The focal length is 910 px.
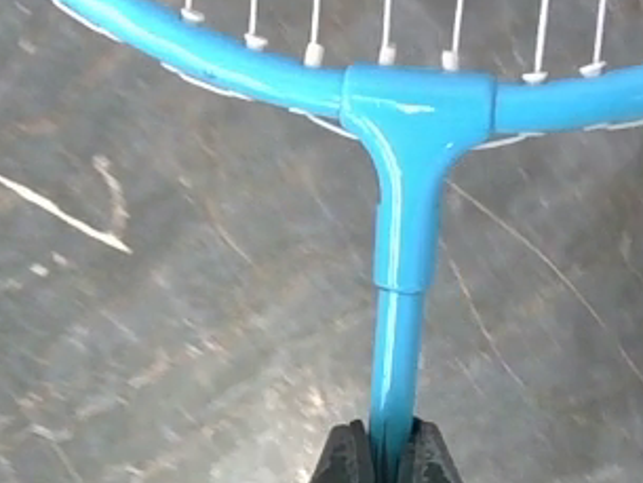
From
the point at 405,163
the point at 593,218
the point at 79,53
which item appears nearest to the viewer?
the point at 405,163

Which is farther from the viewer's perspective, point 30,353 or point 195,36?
point 30,353

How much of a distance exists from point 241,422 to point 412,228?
0.419ft

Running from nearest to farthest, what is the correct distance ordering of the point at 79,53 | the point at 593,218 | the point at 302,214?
1. the point at 593,218
2. the point at 302,214
3. the point at 79,53

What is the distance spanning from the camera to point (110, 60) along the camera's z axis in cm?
25.1

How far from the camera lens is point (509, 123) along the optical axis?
11.6 cm

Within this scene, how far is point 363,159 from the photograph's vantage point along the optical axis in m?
0.226

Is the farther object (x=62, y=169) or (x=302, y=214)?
(x=62, y=169)

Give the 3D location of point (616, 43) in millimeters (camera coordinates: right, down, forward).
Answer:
(66, -44, 204)

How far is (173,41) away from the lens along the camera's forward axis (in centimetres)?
12.2

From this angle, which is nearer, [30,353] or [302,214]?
[302,214]

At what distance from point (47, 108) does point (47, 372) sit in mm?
72

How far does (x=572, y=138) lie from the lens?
207 millimetres

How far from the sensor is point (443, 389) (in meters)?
0.217

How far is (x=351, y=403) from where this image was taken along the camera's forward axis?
226 millimetres

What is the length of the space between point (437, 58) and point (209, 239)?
74 mm

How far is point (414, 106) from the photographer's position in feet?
0.385

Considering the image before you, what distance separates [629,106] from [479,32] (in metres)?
0.107

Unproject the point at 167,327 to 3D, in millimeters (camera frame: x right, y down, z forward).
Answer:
(-40, 23, 244)

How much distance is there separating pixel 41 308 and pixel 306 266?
0.262ft

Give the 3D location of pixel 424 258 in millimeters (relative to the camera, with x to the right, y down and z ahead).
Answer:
(14, 2, 125)

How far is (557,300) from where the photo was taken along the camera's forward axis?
20.8 centimetres
